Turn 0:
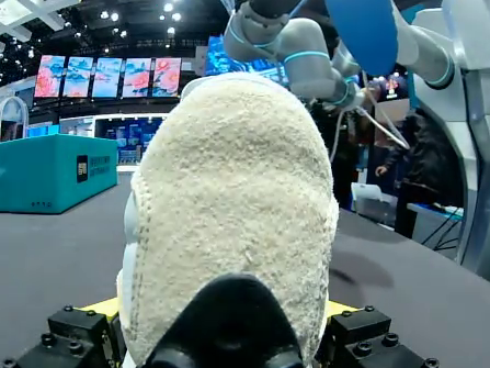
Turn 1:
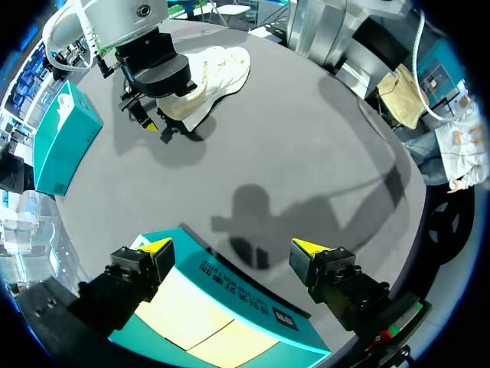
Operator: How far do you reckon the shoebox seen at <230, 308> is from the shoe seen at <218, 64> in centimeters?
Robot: 41.2
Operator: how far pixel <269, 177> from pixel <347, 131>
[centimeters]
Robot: 25.5
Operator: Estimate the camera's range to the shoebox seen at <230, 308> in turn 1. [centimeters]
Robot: 15.3
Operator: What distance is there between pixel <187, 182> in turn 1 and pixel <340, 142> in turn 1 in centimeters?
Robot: 36.5
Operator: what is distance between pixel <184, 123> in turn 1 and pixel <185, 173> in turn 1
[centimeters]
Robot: 10.5
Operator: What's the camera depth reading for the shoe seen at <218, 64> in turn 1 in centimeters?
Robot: 26.7
